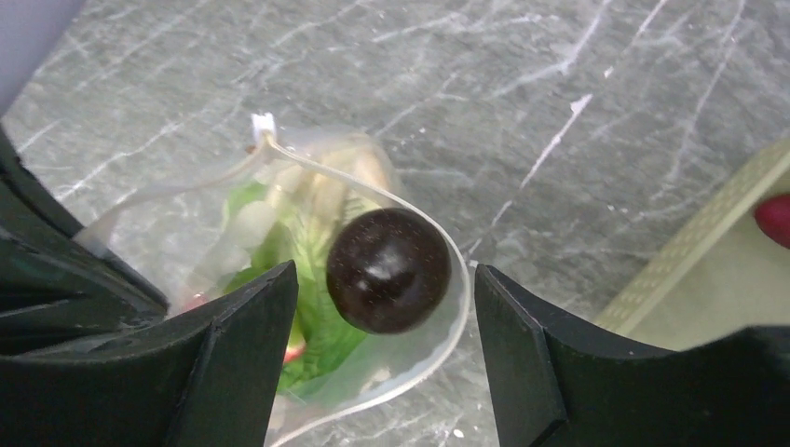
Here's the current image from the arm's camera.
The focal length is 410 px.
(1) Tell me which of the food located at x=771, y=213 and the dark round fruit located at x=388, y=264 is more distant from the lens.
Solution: the food
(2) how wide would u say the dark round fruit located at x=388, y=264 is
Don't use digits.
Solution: six centimetres
